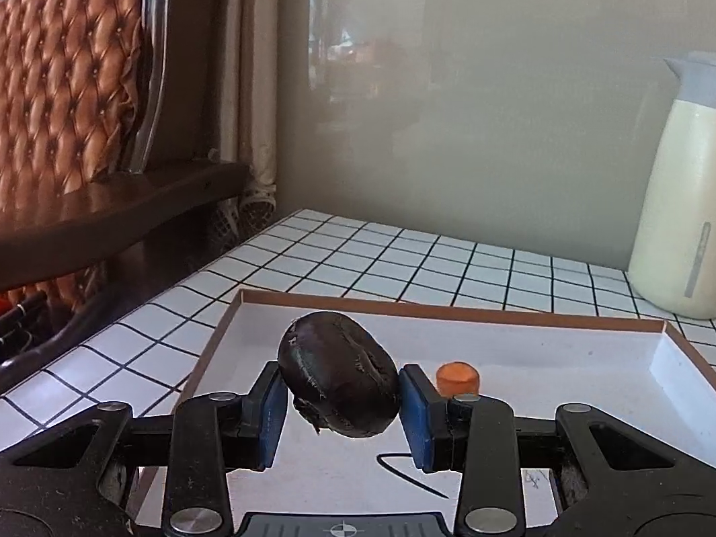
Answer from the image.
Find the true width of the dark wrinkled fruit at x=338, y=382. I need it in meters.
0.040 meters

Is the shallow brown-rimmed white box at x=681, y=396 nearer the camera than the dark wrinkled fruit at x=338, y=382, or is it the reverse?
the dark wrinkled fruit

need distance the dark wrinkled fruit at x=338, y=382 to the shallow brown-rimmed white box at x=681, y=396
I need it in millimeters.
307 millimeters

